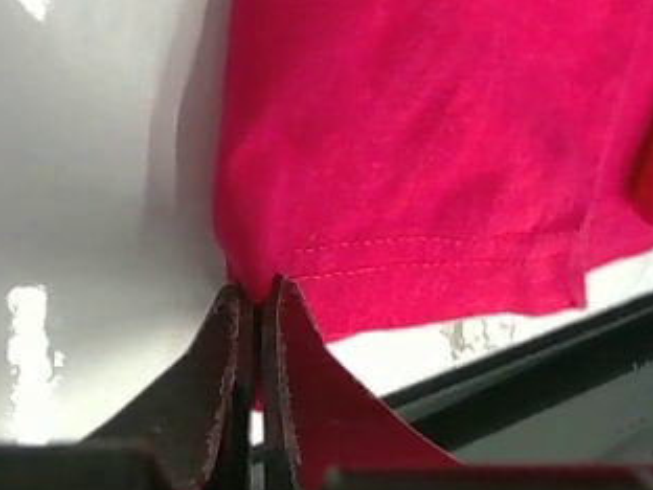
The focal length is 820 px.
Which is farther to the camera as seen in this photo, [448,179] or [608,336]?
[608,336]

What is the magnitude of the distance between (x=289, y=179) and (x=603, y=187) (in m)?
0.100

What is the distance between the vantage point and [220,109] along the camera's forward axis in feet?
0.426

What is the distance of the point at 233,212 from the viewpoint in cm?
14.0

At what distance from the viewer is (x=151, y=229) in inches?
5.32

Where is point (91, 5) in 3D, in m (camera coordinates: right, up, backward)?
(-0.032, 0.032, -0.107)

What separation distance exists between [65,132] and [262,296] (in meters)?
0.043

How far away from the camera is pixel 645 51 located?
189 mm

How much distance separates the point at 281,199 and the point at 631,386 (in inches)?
8.15

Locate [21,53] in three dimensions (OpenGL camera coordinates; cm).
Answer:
(-4.0, 2.5, -10.5)

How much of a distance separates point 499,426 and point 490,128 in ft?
0.409

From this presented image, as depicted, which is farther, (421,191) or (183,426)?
(421,191)

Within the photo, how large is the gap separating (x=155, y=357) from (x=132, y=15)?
6.8 centimetres

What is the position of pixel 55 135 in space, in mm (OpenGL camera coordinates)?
(-39, 16, -114)

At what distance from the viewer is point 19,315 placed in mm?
129

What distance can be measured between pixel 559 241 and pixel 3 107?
13.5 centimetres

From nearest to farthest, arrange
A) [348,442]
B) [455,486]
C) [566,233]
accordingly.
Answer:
[455,486] < [348,442] < [566,233]

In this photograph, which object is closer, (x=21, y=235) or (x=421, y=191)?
(x=21, y=235)

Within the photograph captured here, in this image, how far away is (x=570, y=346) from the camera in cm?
27.2

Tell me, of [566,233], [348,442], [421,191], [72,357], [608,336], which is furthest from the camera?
[608,336]

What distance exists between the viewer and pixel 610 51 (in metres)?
0.177

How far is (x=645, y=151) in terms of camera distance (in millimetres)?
213

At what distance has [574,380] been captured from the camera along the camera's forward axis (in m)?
0.280
